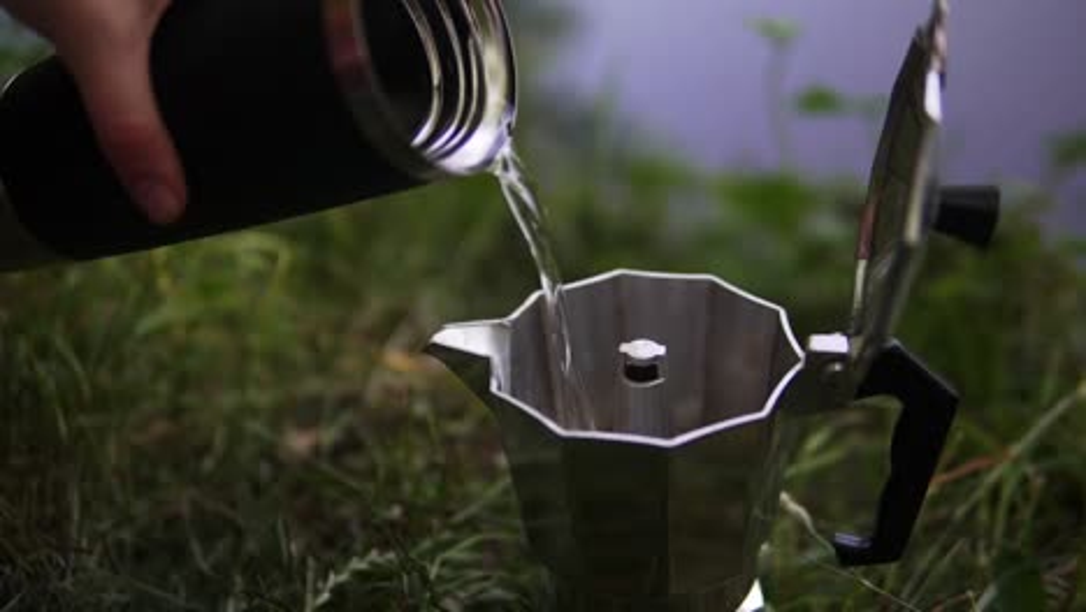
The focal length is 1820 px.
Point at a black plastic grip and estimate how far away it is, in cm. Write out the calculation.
Pixel: (906, 453)
Endpoints: (880, 562), (920, 362)
Size in the image = sqrt((920 - 880)^2 + (562 - 362)^2) = 204 px
Physical size: about 7.0 cm
Depth = focal length * physical size / size in the image = 1820 * 7.0 / 204 = 62.5 cm
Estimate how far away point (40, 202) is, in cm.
65.1
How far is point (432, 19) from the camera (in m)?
0.66
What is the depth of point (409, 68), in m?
0.65
